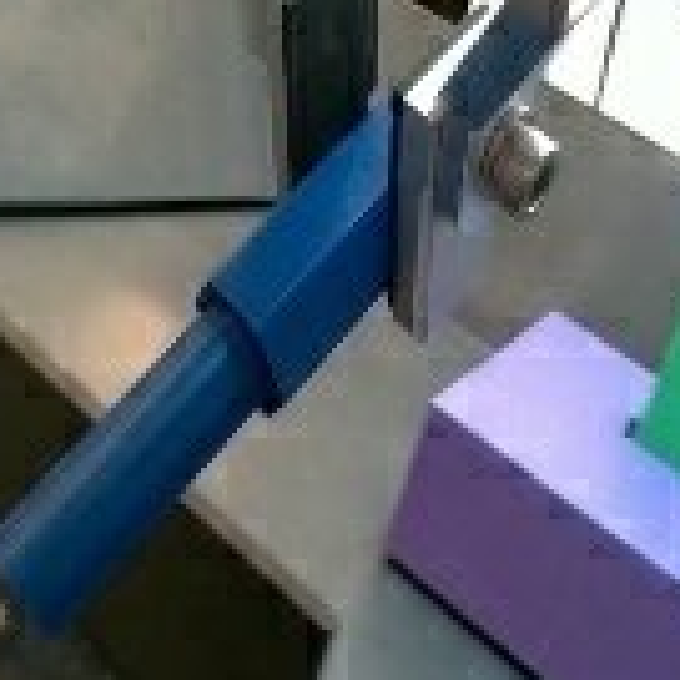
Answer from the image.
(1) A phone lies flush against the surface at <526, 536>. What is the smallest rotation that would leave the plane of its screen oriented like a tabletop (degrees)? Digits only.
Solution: 89
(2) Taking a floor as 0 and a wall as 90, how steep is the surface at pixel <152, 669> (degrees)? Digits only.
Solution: 88
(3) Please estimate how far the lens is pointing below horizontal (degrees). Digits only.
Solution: 17
